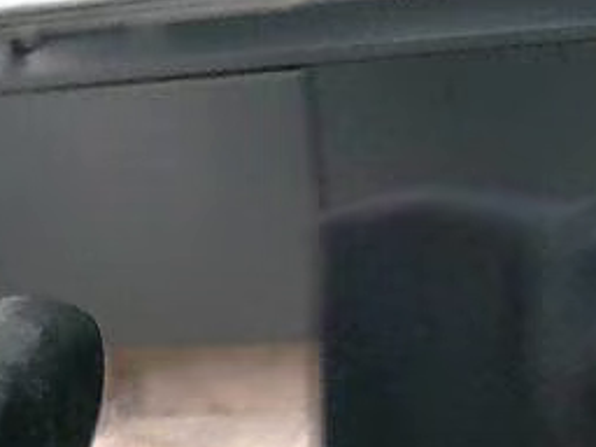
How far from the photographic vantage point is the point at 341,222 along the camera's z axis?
26.4 centimetres

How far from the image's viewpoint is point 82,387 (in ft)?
0.31

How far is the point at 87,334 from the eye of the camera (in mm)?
99

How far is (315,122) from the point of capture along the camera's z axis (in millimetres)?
893

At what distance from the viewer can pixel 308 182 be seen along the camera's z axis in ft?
3.04

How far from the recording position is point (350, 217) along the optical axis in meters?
0.26
